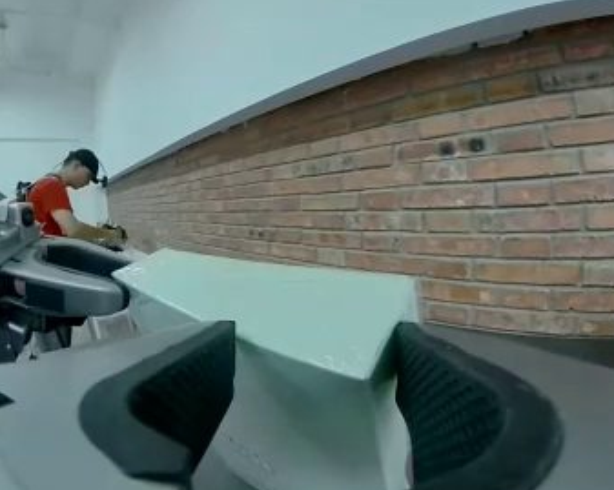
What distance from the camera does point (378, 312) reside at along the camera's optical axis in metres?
0.104

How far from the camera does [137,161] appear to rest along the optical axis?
1724 millimetres

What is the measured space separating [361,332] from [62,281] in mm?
209

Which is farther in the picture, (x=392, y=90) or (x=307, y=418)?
(x=392, y=90)

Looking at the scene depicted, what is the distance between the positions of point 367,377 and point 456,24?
0.616 meters

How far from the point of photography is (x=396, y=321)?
0.100 metres

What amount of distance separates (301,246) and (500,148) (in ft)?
2.246

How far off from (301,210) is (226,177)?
489 mm

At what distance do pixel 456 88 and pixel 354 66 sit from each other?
0.845ft

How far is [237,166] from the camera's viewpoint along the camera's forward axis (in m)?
1.158

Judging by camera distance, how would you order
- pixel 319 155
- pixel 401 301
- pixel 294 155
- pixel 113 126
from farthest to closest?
pixel 113 126 > pixel 294 155 > pixel 319 155 > pixel 401 301

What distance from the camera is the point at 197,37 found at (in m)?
0.985

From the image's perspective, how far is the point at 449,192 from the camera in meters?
0.613

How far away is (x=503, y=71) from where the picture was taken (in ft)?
1.489

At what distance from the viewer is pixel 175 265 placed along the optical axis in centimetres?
15.7

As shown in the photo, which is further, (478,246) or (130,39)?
(130,39)

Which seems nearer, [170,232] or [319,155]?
[319,155]

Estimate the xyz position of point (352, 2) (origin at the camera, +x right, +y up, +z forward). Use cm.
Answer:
(11.4, 58.6, 50.5)

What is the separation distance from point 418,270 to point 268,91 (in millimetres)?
683

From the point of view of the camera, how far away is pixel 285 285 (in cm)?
12.2

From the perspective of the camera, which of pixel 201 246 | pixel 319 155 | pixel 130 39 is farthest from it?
pixel 130 39

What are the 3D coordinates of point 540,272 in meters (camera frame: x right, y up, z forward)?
(0.512, -0.083, 0.510)

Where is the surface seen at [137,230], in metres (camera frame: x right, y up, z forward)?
(-1.622, 0.090, 2.420)
